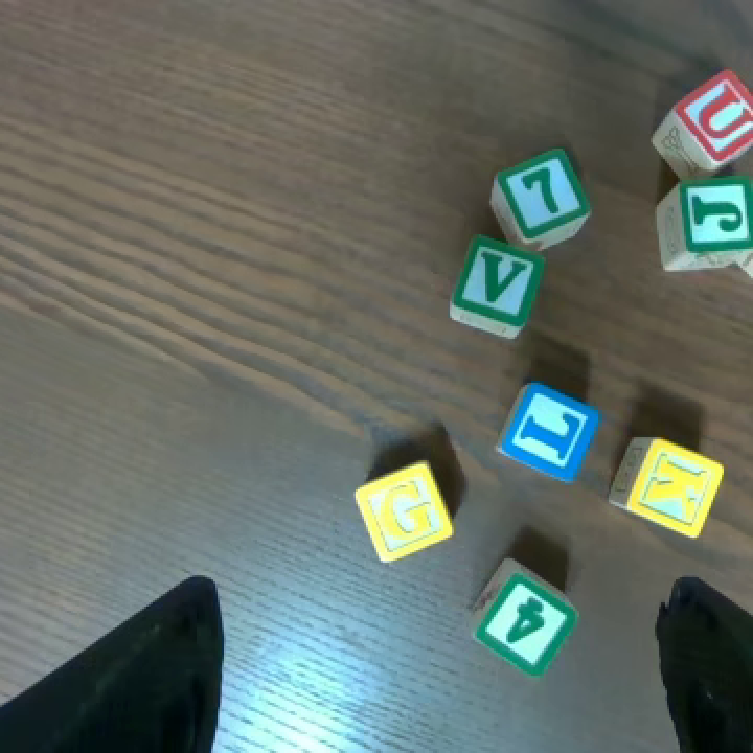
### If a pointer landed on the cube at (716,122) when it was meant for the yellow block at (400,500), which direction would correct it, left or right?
Left

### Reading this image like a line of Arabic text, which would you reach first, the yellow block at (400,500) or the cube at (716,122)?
The cube

